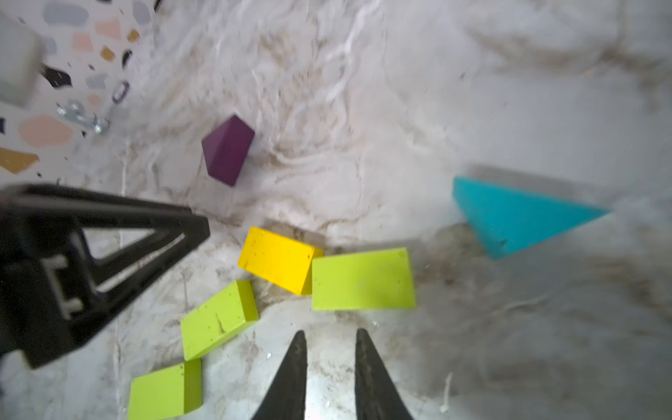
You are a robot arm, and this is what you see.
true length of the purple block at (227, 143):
5.6 centimeters
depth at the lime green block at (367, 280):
13.6 centimeters
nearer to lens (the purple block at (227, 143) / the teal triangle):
The teal triangle
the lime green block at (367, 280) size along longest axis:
5.9 centimeters
